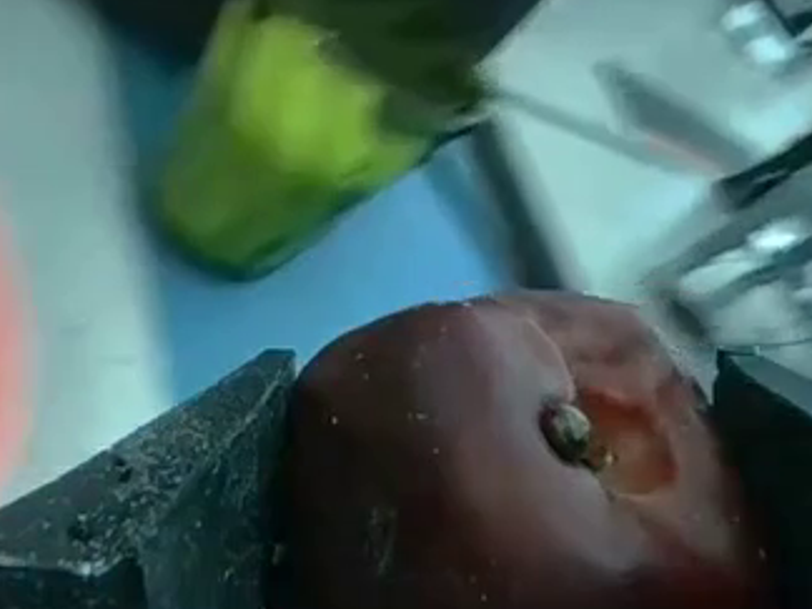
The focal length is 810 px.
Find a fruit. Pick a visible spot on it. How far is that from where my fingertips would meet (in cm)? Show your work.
Where the fingertips would meet: pixel (501, 378), depth ≈ 10.9 cm
Fruit: pixel (522, 545), depth ≈ 8.0 cm
Ahead = object depth − fingertip depth = 8.0 − 10.9 = -2.9 cm
Right of the fingertips ≈ -0.1 cm
Down from the fingertips ≈ 1.2 cm
Straight-line distance = √(ahead² + right² + down²) = √((-2.9)² + (-0.1)² + 1.2²) = 3.1 cm
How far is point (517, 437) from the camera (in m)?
0.086
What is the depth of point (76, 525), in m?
0.060
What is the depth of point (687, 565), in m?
0.085
